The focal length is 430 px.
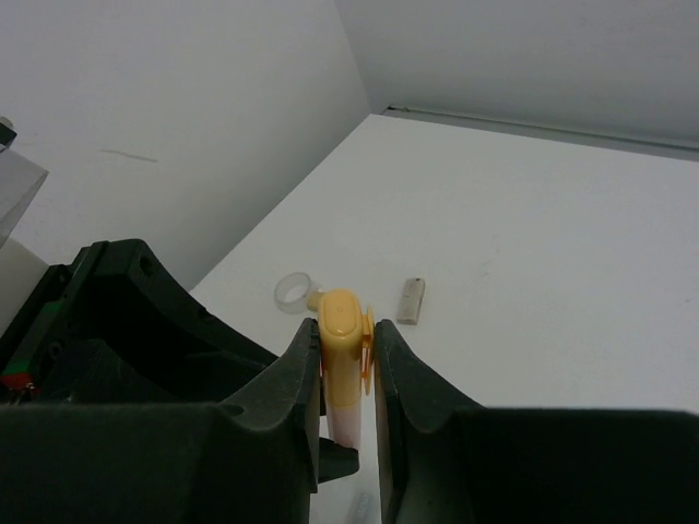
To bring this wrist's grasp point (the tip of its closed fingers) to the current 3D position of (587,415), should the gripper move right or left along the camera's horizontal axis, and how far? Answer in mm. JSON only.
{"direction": "right", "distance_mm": 21}

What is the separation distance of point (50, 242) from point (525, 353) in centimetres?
57.5

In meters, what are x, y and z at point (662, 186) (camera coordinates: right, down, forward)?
(0.329, -0.084, 0.454)

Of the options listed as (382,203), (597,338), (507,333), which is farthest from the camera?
(382,203)

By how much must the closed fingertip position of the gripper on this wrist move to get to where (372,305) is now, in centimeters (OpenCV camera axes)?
(2.2, 2.2, 33.3)

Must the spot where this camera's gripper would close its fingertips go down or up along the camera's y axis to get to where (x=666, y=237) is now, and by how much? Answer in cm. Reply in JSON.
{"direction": "up", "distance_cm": 5.0}

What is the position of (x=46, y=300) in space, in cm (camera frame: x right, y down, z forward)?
(-9.8, 1.1, 13.5)

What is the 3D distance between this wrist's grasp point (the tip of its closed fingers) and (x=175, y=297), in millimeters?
70

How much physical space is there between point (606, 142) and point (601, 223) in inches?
6.62

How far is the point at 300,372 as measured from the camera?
0.099 meters

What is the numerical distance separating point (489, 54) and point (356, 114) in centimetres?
30.8

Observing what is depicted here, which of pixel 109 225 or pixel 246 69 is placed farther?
pixel 246 69

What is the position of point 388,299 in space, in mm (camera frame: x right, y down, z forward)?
(37, 39, 480)

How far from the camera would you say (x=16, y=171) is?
10.1 centimetres

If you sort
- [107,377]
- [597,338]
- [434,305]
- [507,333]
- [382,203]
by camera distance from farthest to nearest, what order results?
1. [382,203]
2. [434,305]
3. [507,333]
4. [597,338]
5. [107,377]

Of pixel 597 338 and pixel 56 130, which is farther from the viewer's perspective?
pixel 56 130

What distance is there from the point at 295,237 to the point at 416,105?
0.371 m

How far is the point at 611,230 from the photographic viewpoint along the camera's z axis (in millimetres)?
440

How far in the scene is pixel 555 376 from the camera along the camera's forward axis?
368 millimetres

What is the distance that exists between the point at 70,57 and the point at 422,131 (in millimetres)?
471

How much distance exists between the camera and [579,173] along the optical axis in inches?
19.90

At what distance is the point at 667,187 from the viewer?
45.1cm

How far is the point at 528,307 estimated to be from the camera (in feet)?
1.370

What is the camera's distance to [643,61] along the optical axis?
49.8 cm

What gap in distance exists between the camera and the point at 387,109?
2.648 ft

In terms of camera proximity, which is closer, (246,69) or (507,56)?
(507,56)
